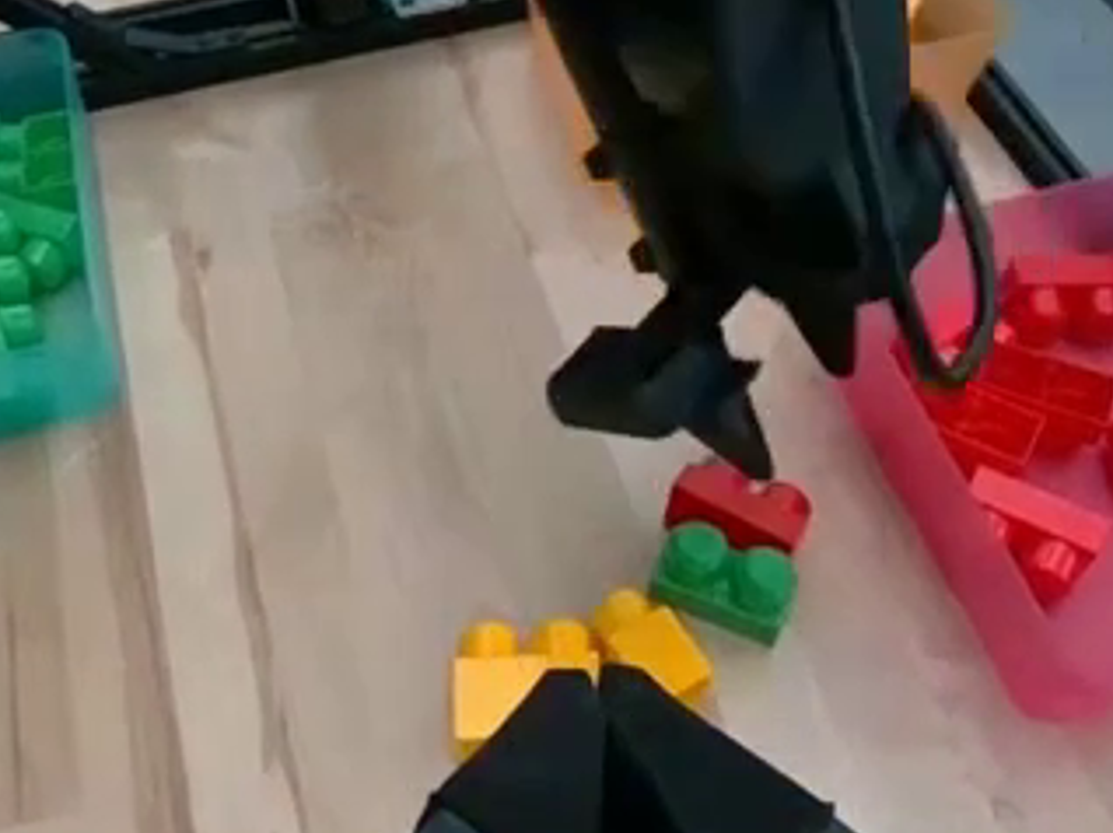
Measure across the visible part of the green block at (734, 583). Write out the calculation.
True span ≈ 6.1 cm
Opposite edges: (663, 555), (793, 606)
Apparent span = √((793 - 663)² + (606 - 555)²) = 140 px
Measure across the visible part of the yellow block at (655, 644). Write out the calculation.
True span ≈ 5.5 cm
Opposite edges: (601, 612), (712, 678)
Apparent span = √((712 - 601)² + (678 - 612)²) = 129 px
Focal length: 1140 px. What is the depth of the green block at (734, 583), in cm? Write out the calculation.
Depth = focal length × true span / apparent span = 1140 × 6.1 / 140 = 49.7 cm
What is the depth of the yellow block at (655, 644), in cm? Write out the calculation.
Depth = focal length × true span / apparent span = 1140 × 5.5 / 129 = 48.6 cm
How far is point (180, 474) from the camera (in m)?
0.583
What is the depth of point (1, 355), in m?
0.548
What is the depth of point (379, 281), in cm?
64.8
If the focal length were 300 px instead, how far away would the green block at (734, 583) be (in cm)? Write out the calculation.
Depth = focal length × true span / apparent span = 300 × 6.1 / 140 = 13.1 cm
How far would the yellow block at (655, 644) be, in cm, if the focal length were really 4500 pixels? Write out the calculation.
Depth = focal length × true span / apparent span = 4500 × 5.5 / 129 = 191.9 cm
